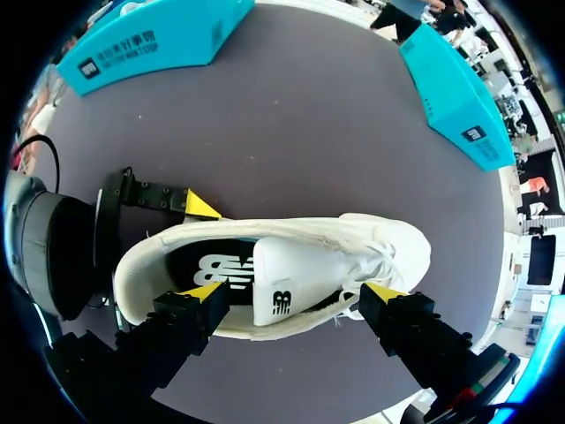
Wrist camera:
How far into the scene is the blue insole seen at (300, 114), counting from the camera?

No blue insole in this image

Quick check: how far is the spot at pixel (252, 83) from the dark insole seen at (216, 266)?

227 millimetres

